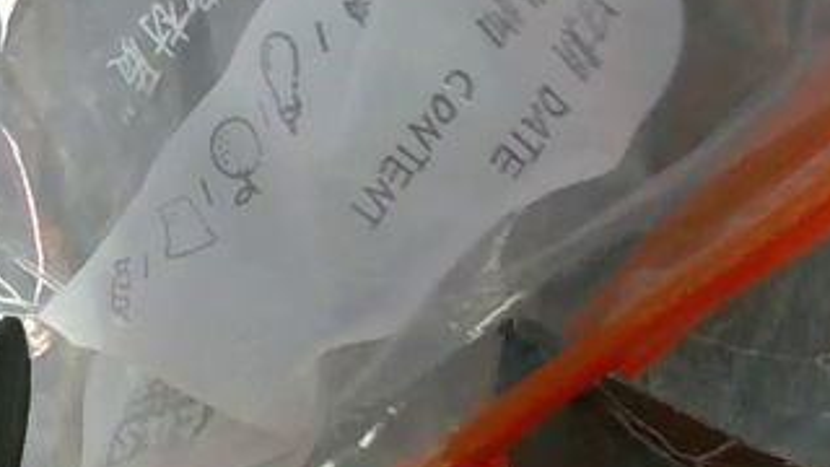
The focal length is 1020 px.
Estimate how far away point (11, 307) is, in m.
0.217
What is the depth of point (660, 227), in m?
0.144
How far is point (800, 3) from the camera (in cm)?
13.2
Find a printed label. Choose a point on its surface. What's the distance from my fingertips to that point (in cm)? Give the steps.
Where the fingertips would meet: at (259, 333), depth ≈ 14.9 cm
Printed label: at (465, 53), depth ≈ 15.0 cm
Forward = object depth − fingertip depth = 15.0 − 14.9 = 0.1 cm
Right of the fingertips ≈ 3.0 cm
Down from the fingertips ≈ -4.1 cm
Straight-line distance = √(forward² + right² + down²) = √(0.1² + 3.0² + (-4.1)²) = 5.1 cm
